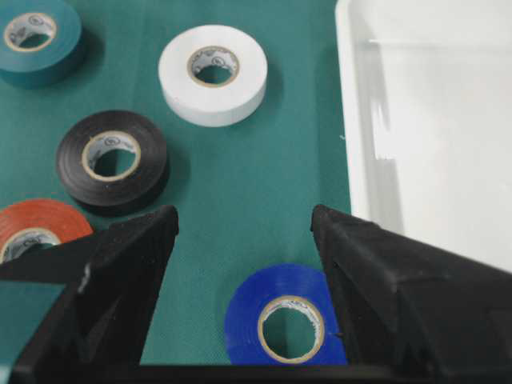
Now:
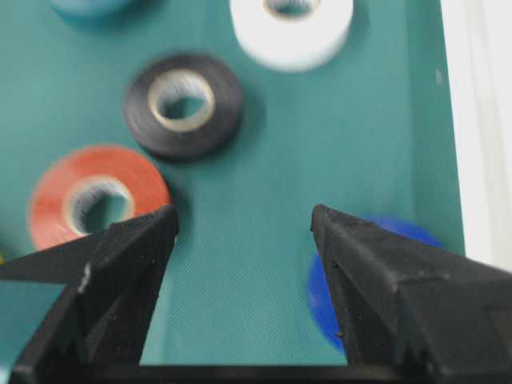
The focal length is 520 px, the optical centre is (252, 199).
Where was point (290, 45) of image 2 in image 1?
[210, 106]
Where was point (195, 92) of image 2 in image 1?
[124, 148]
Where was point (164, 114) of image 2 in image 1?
[94, 169]
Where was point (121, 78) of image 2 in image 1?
[55, 135]
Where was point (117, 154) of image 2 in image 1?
[48, 206]
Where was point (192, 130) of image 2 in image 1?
[121, 184]
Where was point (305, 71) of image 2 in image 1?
[225, 129]
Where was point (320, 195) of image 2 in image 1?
[239, 240]
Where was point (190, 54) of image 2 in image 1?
[119, 114]
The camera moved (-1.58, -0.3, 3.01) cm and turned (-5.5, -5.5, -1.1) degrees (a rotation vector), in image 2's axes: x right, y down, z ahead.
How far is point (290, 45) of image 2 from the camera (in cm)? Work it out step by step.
In image 1: (210, 106)
Lens distortion: small
With the camera's turn undone = (210, 106) rotated by (5.5, 5.5, 1.1) degrees = (262, 53)
Disparity in x = 262 - 290 = -28 px
Pixels from centre = 262 - 252 = 10 px
Depth = (focal length * move right - pixels from centre * move ahead) / disparity = (520 * (-1.58) - 10 * 3.01) / (-28) = (-821.6 - 30.1) / (-28) = -851.7 / (-28) = 30.4 cm
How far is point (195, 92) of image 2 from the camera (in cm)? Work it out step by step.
In image 1: (124, 148)
Lens distortion: small
With the camera's turn undone = (124, 148) rotated by (5.5, 5.5, 1.1) degrees = (176, 96)
Disparity in x = 176 - 195 = -19 px
Pixels from centre = 176 - 252 = -76 px
Depth = (focal length * move right - pixels from centre * move ahead) / disparity = (520 * (-1.58) - (-76) * 3.01) / (-19) = (-821.6 - (-228.76)) / (-19) = -592.84 / (-19) = 31.2 cm
